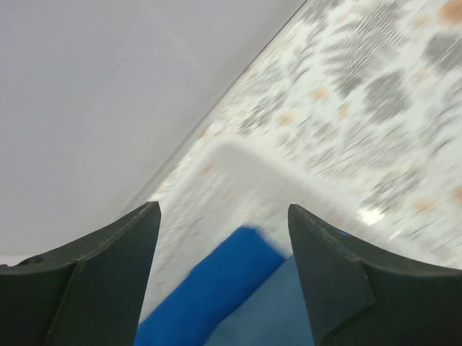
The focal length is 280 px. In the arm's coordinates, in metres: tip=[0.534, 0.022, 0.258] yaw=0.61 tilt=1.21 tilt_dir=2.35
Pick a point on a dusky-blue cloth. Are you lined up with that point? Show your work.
Dusky-blue cloth: at (229, 274)
Going straight down, the gripper lands at: (303, 240)
Error right in the image ~ -0.078 m
Error up in the image ~ -0.040 m
Image right, in the arm's axes = (cos(yaw), sin(yaw)) = (cos(0.61), sin(0.61)) = (0.820, 0.573)
Image up, in the arm's axes = (-sin(yaw), cos(yaw)) = (-0.573, 0.820)
Move = error right * image right + error up * image up = -0.078 * (0.820, 0.573) + (-0.040) * (-0.573, 0.820) = (-0.041, -0.077) m
Target = tip + move = (0.534, 0.022) + (-0.041, -0.077) = (0.493, -0.055) m
Distance to move = sqrt((-0.041)**2 + (-0.077)**2) = 0.087 m
Lined up (within 0.02 m)? 0.087 >= 0.02, so no
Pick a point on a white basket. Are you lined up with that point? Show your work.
White basket: at (234, 187)
Going straight down, the gripper lands at: (303, 240)
Error right in the image ~ -0.091 m
Error up in the image ~ 0.078 m
Image right, in the arm's axes = (cos(yaw), sin(yaw)) = (cos(0.61), sin(0.61)) = (0.820, 0.573)
Image up, in the arm's axes = (-sin(yaw), cos(yaw)) = (-0.573, 0.820)
Move = error right * image right + error up * image up = -0.091 * (0.820, 0.573) + 0.078 * (-0.573, 0.820) = (-0.119, 0.012) m
Target = tip + move = (0.534, 0.022) + (-0.119, 0.012) = (0.415, 0.034) m
Distance to move = sqrt((-0.119)**2 + 0.012**2) = 0.120 m
Lined up (within 0.02 m)? 0.120 >= 0.02, so no
